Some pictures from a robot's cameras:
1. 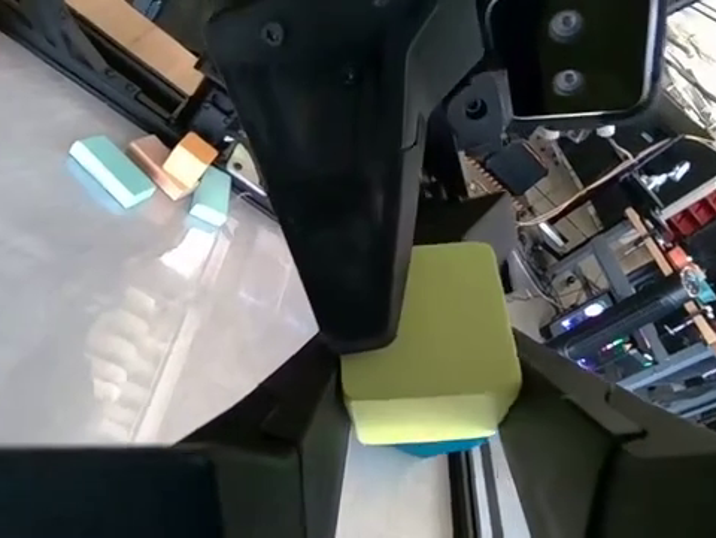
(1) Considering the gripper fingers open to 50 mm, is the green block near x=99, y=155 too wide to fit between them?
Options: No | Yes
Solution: No
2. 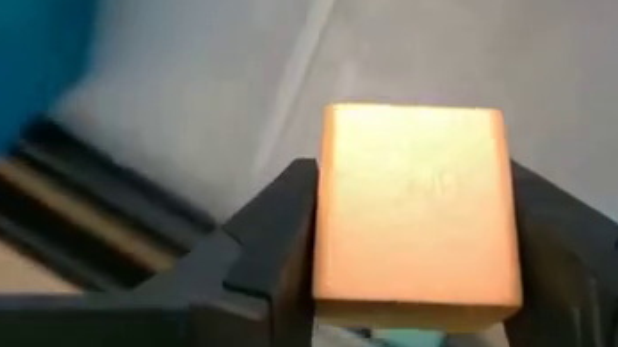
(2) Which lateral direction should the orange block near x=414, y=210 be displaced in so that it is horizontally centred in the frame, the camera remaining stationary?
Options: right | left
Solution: left
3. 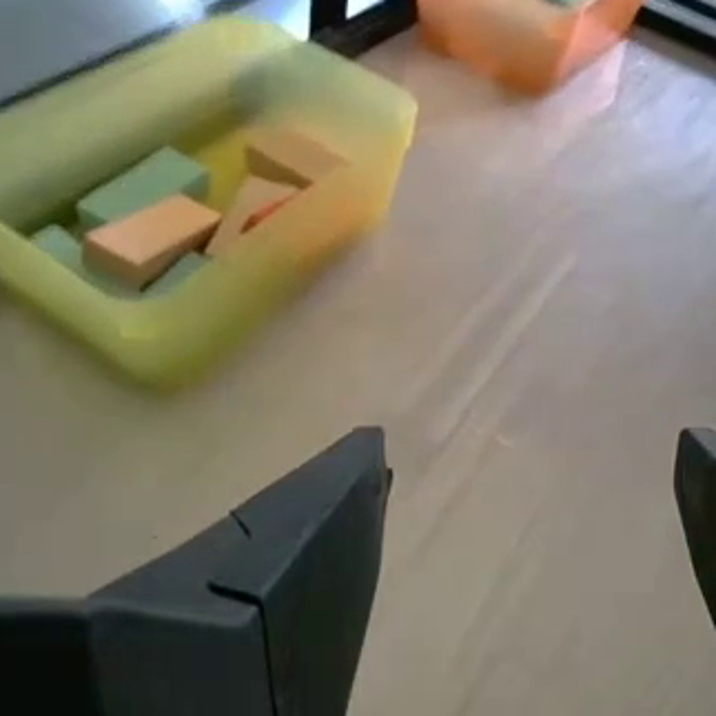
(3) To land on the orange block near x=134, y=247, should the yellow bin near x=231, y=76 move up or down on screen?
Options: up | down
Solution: down
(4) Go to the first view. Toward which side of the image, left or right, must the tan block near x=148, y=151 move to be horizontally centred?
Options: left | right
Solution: right
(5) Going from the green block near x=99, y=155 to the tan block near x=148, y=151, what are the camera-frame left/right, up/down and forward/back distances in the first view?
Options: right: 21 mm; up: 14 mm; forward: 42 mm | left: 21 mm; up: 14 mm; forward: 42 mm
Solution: right: 21 mm; up: 14 mm; forward: 42 mm
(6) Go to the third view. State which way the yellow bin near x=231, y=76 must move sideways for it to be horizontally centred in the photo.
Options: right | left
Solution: right
